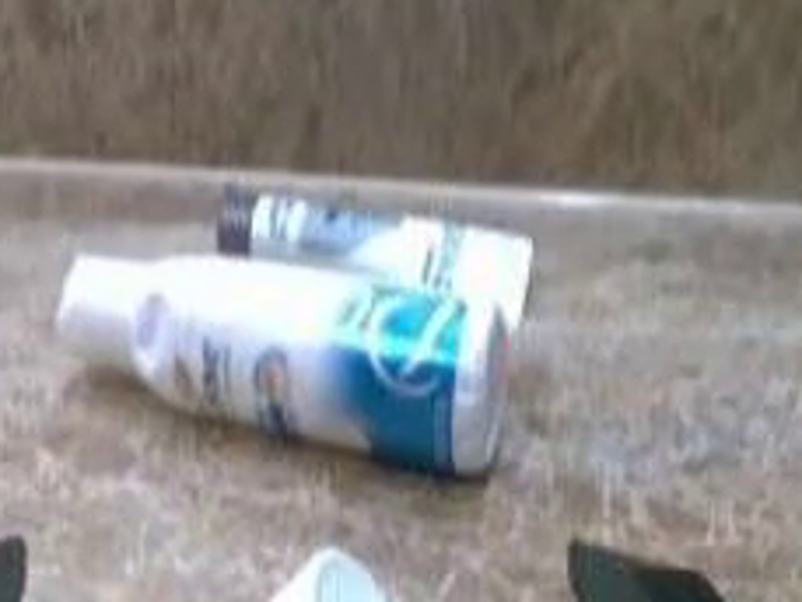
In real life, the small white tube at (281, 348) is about 14 cm long.
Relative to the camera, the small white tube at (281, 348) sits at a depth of 33 cm.
